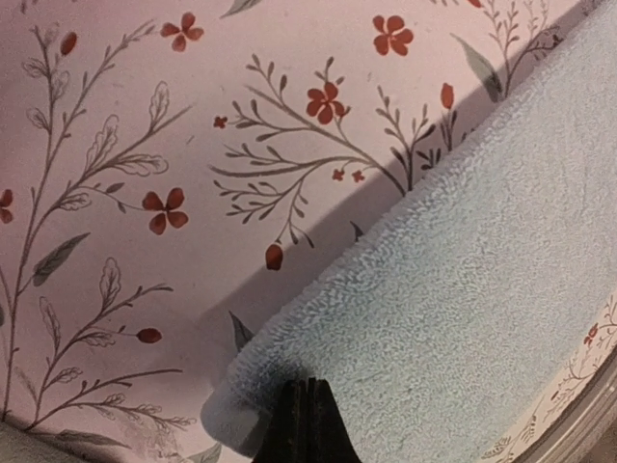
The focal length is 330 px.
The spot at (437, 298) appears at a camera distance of 10.8 cm.
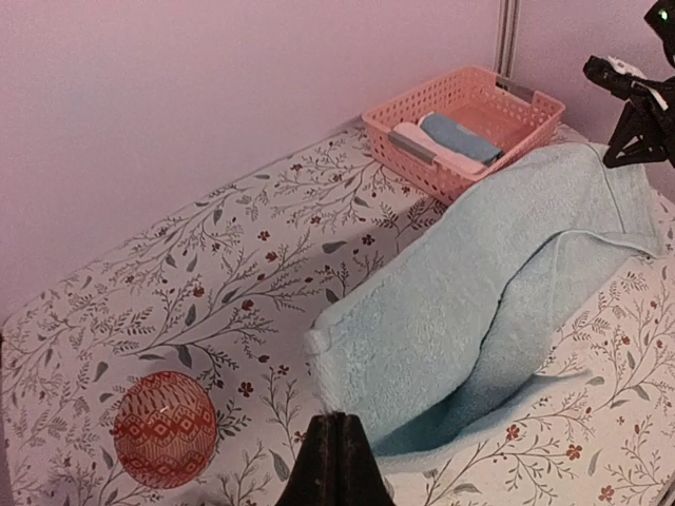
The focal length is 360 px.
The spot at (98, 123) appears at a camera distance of 38.6 cm.
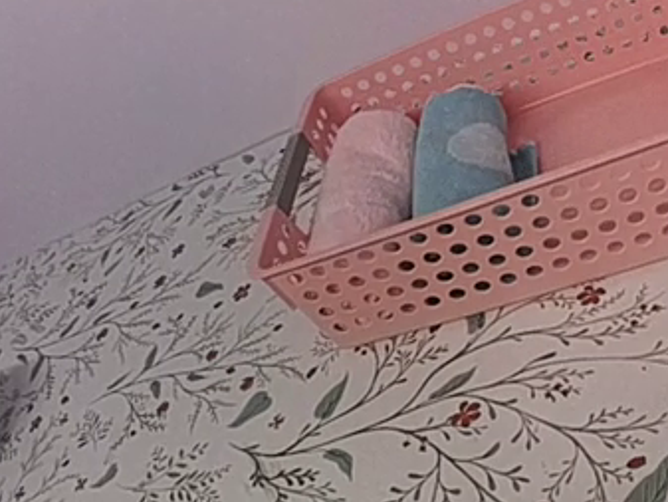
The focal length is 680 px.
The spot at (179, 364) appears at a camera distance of 50.0 cm.
